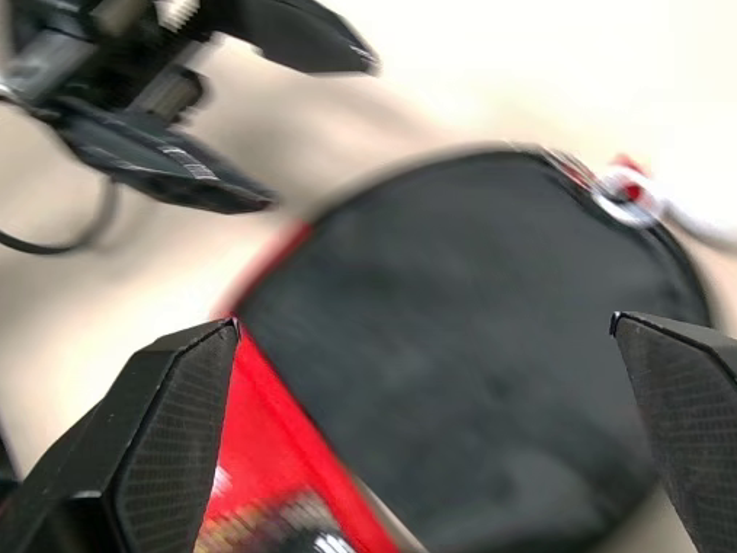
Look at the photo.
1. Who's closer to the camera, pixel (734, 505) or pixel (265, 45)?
pixel (734, 505)
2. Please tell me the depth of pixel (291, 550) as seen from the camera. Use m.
0.195
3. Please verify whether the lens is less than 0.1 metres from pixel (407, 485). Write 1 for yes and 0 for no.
0
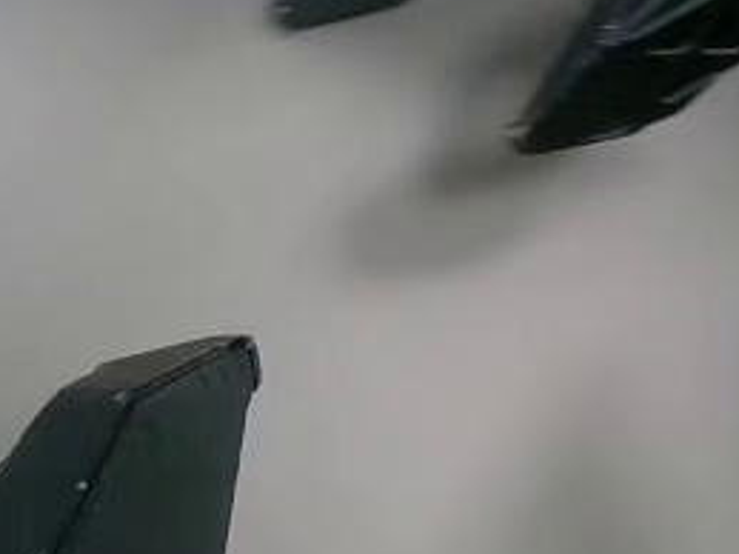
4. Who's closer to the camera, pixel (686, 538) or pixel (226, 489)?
pixel (226, 489)
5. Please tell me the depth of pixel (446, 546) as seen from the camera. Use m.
0.172
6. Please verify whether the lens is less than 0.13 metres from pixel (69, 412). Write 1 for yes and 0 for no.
1
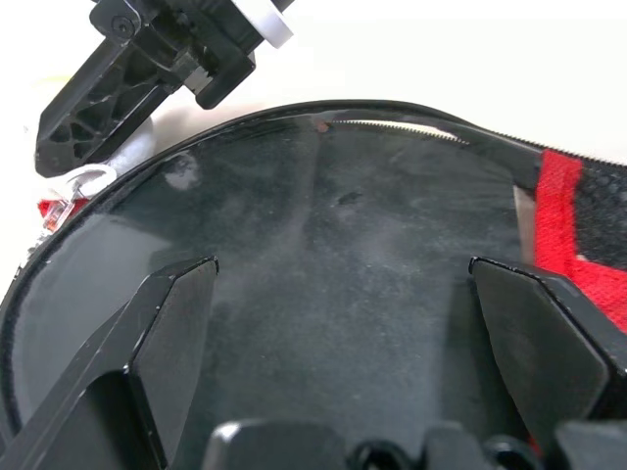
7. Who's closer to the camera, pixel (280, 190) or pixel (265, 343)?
pixel (265, 343)
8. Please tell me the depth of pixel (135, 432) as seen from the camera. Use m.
0.061
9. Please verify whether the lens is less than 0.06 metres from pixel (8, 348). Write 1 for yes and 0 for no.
0
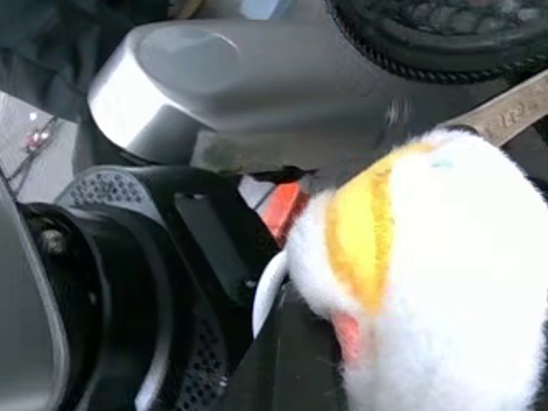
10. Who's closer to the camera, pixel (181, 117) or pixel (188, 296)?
pixel (188, 296)
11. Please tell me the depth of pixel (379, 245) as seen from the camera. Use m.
0.068
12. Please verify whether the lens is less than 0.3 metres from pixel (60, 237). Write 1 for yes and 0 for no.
1
